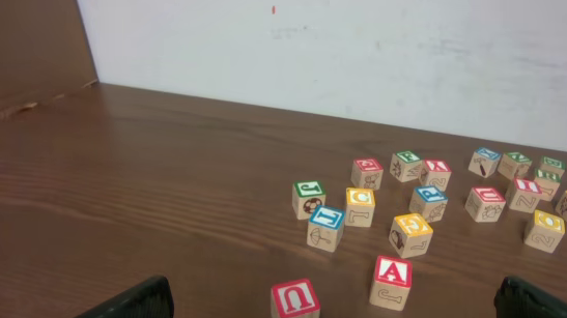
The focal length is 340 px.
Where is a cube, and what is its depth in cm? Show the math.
Position in the image: (392, 282)
Endpoints: (387, 307), (396, 258)
Span in pixels = √((396 − 387)² + (307 − 258)²) = 50 px
Actual span ≈ 4.2 cm
Distance = focal length × actual span / span in pixels = 340 × 4.2 / 50 = 28.6 cm
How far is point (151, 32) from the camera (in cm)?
59.5
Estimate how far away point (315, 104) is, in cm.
61.8
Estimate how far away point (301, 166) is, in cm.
46.3
